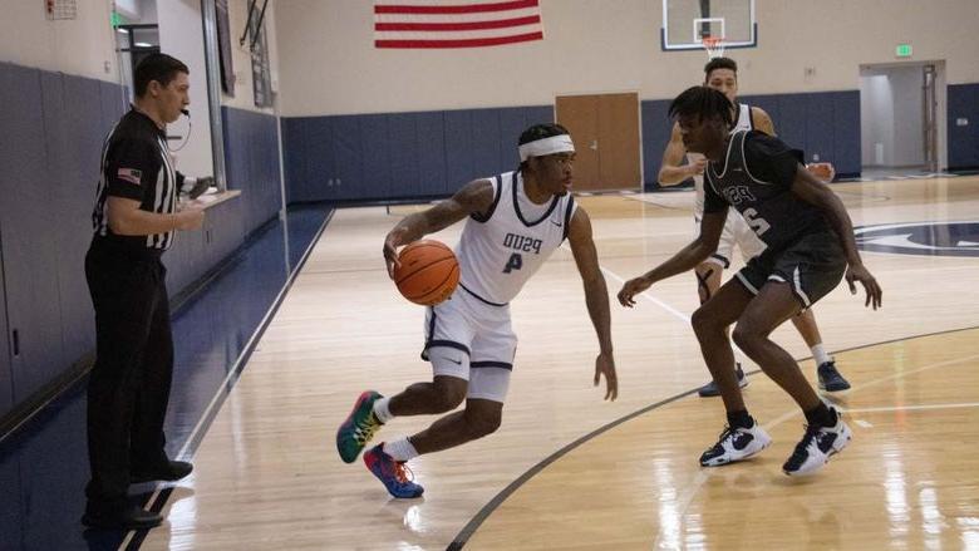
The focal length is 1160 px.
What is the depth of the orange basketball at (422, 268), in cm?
441.8
